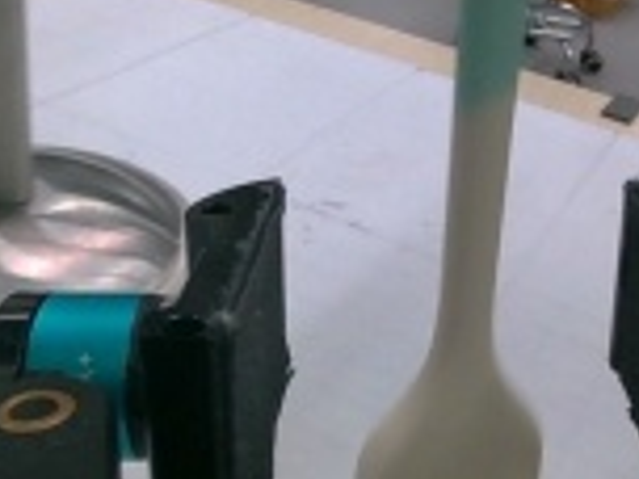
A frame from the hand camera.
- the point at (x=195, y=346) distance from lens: 77 millimeters
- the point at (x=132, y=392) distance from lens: 80 millimeters
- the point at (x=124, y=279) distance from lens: 342 millimeters
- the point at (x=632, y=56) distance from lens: 2557 millimeters
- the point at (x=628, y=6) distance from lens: 2954 millimeters
